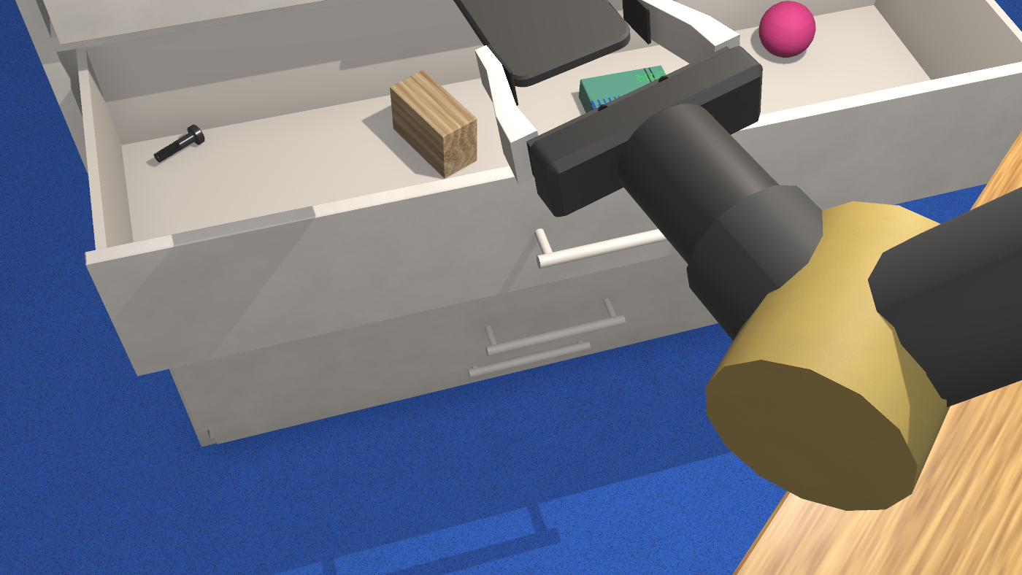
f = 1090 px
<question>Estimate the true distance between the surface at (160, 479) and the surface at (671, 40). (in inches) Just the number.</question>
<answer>41.3</answer>
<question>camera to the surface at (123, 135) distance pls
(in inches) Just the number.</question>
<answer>40.6</answer>
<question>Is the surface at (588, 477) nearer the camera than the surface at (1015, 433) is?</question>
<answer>no</answer>
